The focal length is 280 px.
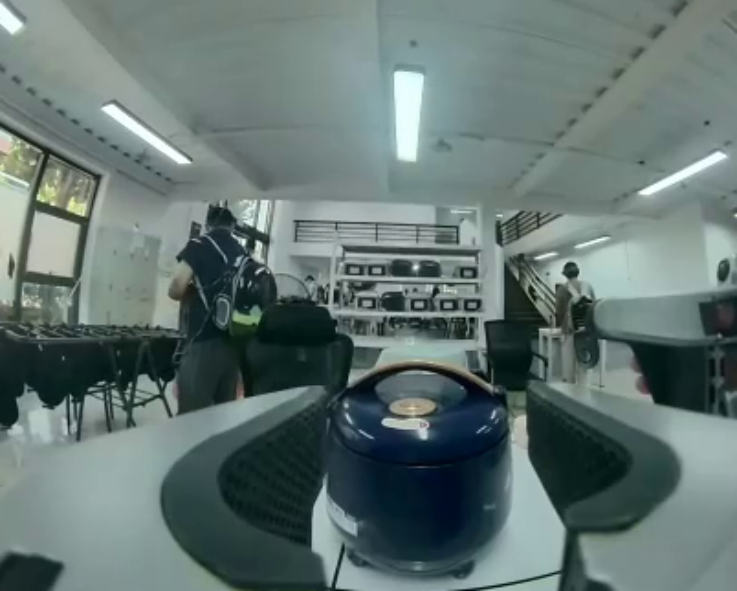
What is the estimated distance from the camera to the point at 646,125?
1479mm

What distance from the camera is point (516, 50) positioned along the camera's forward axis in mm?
1263

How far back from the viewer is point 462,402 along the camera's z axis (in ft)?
1.172

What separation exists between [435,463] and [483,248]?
3.638 meters

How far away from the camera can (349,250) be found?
3760 mm

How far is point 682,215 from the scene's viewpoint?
2.594 meters

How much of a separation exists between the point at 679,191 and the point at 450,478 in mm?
5354

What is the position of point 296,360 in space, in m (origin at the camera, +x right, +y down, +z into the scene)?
(-0.324, 0.290, 1.255)

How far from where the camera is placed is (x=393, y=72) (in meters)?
1.348

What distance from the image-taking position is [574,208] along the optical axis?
345.7 centimetres

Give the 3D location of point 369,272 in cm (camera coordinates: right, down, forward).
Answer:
(0.7, -28.6, 349.0)

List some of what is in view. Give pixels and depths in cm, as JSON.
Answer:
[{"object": "cooker", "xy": [420, 476], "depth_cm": 28.4}]

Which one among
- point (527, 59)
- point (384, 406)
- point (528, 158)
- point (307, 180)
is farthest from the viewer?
point (307, 180)

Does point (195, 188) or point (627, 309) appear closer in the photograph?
point (627, 309)

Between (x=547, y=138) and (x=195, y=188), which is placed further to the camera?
(x=195, y=188)

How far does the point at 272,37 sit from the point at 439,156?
85.26 inches

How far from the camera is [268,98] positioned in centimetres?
210.8

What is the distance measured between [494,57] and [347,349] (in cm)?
214.2
